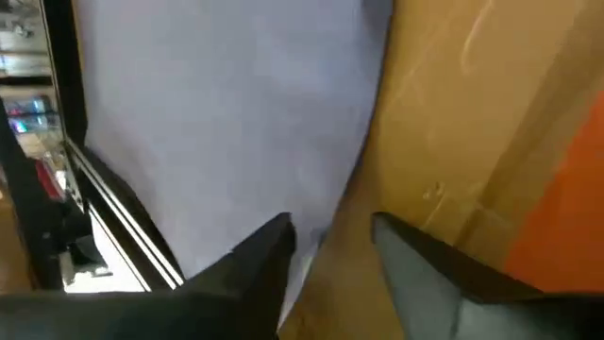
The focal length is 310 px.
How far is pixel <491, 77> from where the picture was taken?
About 3.1 in.
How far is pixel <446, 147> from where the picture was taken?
About 3.5 in.
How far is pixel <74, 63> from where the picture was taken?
About 11.9 in.
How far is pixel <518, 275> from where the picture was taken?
About 3.4 in.
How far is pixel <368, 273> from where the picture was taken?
About 4.7 in.
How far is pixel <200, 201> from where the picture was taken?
About 7.7 in.
